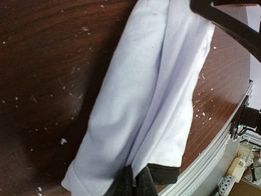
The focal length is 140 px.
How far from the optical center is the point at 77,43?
2.98 inches

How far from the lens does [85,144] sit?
0.282 ft

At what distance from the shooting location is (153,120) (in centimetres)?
8.6

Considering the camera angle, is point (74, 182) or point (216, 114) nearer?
point (74, 182)

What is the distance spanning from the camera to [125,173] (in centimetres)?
8.0

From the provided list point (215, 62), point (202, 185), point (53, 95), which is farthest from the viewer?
point (202, 185)

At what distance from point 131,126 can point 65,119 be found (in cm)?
4.4

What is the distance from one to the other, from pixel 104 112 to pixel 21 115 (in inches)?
2.14

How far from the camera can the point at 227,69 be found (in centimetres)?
22.2

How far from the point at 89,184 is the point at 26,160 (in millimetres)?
49

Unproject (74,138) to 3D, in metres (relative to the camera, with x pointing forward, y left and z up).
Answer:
(0.088, 0.043, -0.026)

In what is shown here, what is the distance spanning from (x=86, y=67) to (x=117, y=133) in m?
0.046

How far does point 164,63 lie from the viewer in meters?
0.087

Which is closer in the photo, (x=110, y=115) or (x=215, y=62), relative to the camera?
(x=110, y=115)

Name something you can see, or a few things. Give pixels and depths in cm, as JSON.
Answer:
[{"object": "underwear", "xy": [151, 94], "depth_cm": 8.8}]

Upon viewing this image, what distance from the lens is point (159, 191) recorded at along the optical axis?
0.175 meters

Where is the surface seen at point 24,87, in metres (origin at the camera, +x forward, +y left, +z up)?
(0.063, 0.065, 0.008)

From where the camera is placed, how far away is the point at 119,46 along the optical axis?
84mm
